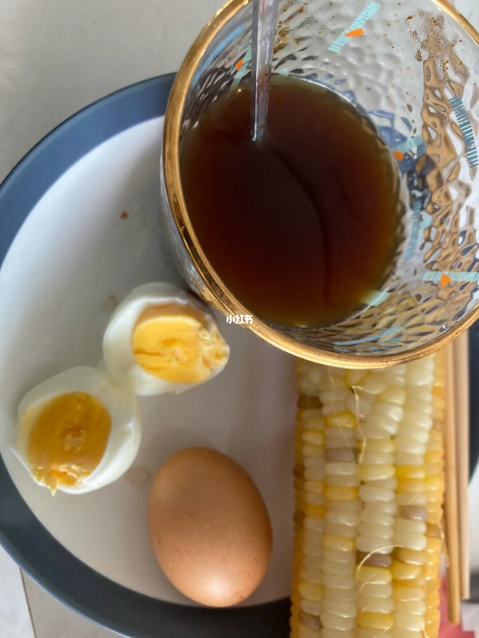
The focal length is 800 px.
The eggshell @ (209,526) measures 4 cm across.
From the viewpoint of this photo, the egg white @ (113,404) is 27 cm away.
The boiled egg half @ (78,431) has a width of 4 cm.
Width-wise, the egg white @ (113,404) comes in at 4 cm.
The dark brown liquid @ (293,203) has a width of 7 cm.
